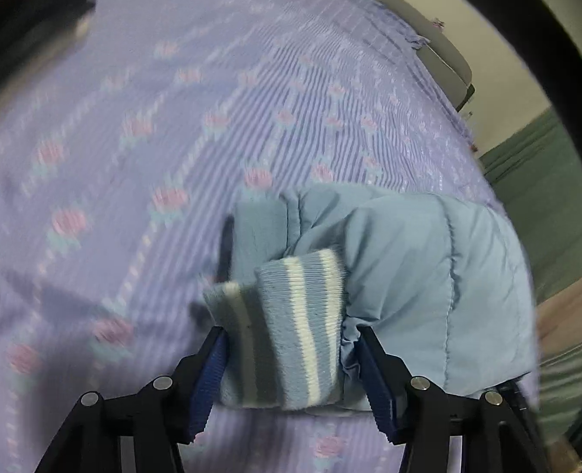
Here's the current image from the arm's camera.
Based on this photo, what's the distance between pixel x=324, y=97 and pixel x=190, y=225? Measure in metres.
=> 0.241 m
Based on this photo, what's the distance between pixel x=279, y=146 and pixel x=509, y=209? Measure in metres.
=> 1.932 m
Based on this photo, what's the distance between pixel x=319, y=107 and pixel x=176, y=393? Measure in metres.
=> 0.292 m
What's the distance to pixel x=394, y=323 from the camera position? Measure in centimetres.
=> 10.9 cm
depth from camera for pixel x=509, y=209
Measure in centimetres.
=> 139.1 cm
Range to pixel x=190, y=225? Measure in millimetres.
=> 149 mm
